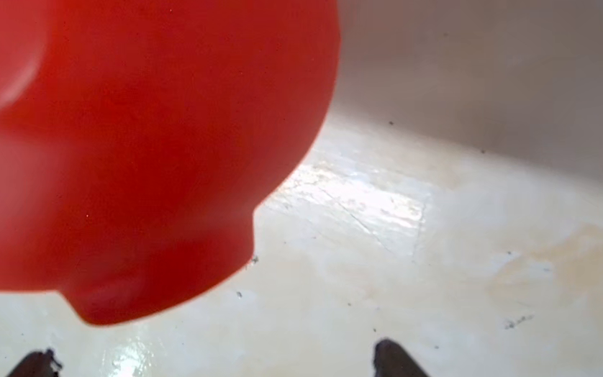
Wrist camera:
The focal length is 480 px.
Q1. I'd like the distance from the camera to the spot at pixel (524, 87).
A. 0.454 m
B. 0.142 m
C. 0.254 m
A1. B.

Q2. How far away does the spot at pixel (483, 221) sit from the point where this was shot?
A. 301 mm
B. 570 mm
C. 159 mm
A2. C.

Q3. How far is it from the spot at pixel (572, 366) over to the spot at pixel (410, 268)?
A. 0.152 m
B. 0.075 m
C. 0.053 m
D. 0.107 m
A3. C.

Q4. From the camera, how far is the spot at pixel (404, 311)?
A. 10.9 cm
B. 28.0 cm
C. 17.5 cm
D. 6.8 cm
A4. C.

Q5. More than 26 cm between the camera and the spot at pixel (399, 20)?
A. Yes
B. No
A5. B.

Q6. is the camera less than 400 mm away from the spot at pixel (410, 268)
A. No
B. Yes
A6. B.

